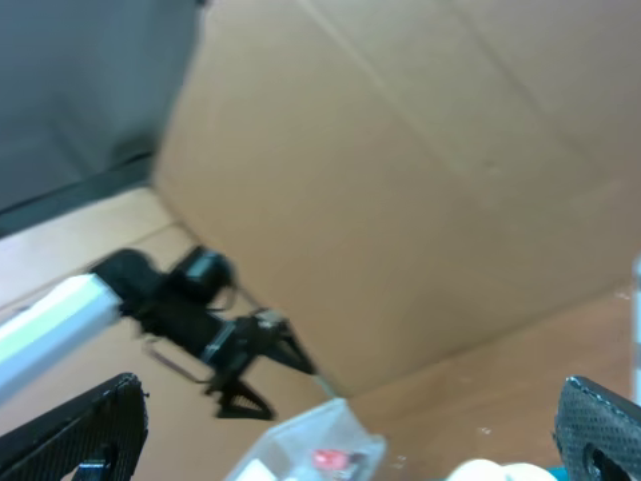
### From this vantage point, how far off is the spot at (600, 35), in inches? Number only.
17.9

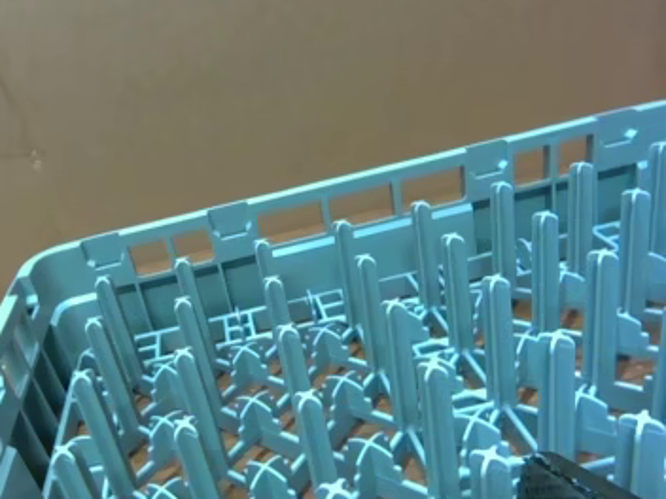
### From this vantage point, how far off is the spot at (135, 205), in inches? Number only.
22.9

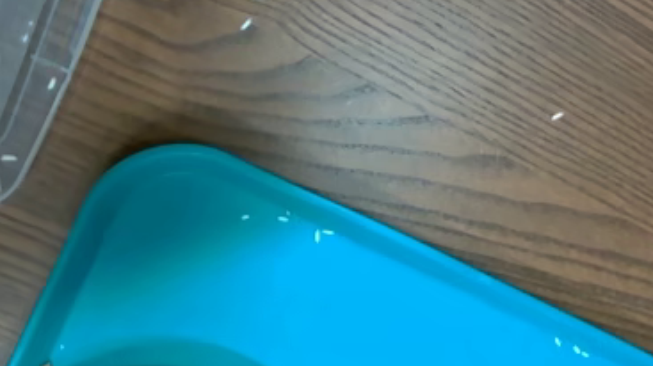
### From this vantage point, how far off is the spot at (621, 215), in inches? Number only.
12.4

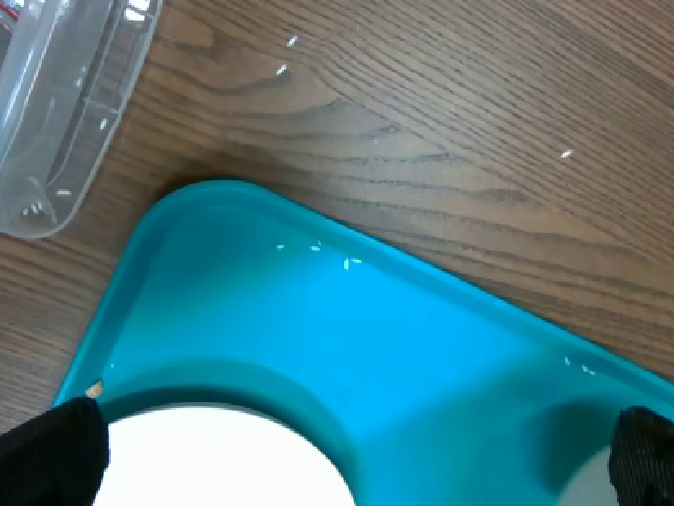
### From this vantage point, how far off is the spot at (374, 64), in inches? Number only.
10.5

